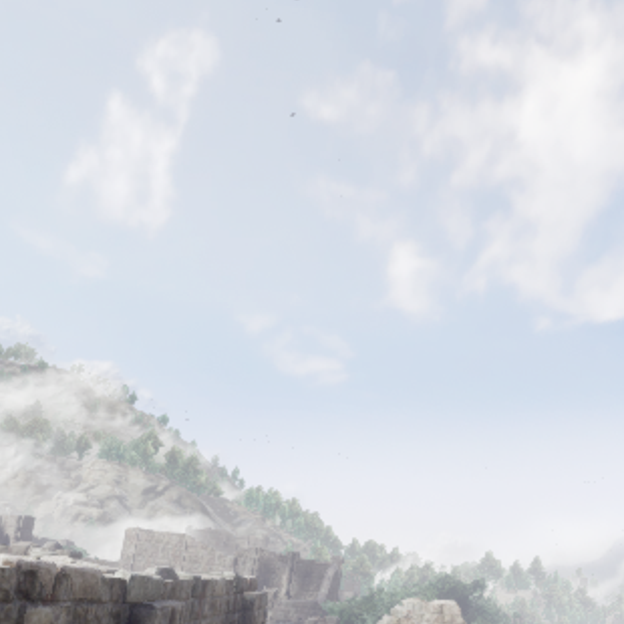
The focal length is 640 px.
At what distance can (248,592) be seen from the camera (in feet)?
45.7

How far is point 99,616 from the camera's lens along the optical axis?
801 cm

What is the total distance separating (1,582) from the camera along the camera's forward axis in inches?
249

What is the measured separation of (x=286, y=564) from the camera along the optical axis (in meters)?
66.4

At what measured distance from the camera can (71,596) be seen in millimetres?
7430

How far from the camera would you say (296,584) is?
65514 millimetres

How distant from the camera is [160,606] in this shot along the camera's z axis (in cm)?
904

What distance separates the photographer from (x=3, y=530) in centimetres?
6664

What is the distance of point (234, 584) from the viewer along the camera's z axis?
521 inches
